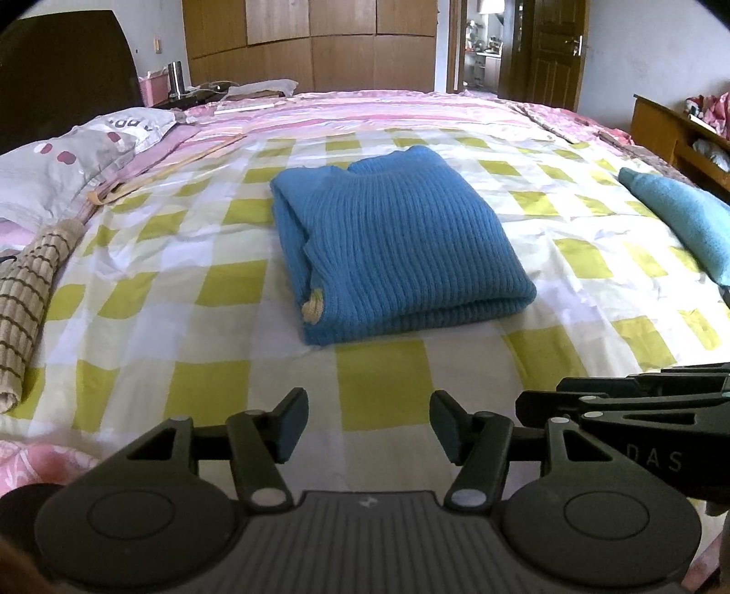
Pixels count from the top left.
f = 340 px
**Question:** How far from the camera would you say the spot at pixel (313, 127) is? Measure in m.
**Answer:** 0.669 metres

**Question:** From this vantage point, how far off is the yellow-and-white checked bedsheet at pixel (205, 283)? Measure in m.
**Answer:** 0.271 metres

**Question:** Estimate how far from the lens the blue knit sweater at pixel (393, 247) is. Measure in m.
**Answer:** 0.227 metres

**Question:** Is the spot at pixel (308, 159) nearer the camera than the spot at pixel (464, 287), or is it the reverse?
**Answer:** The spot at pixel (464, 287)

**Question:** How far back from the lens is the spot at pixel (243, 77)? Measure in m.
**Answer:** 1.783 metres

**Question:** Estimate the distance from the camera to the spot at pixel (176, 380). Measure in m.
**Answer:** 0.202 metres

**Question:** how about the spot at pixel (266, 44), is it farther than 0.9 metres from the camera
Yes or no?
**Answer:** Yes

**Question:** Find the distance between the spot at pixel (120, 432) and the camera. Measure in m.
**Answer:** 0.171 metres

